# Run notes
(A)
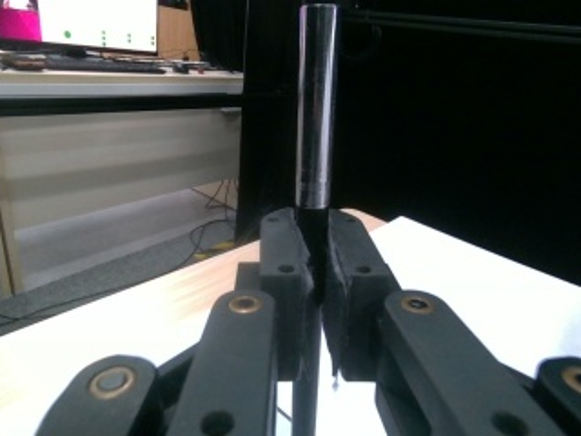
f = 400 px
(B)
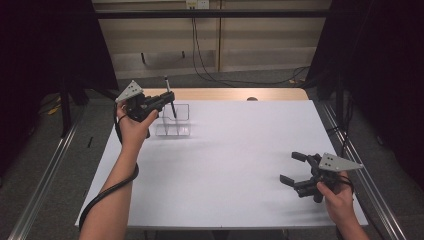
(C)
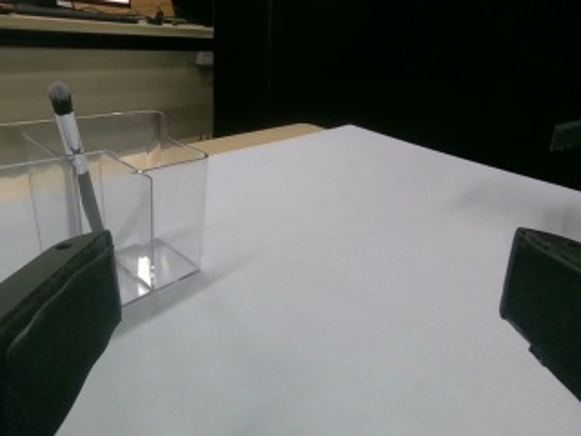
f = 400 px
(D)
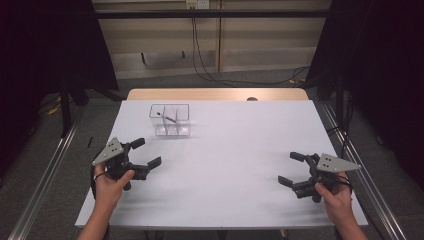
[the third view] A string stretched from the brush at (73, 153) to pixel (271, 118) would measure 153 cm.
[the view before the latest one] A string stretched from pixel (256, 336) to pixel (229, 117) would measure 138 cm.
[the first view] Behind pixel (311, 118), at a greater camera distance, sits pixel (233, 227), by 194 cm.
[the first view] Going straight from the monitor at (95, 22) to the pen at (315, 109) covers 170 cm.
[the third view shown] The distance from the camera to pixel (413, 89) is 134 cm.
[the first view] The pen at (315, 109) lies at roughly 9 cm from the camera.
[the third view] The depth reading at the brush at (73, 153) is 17 cm.
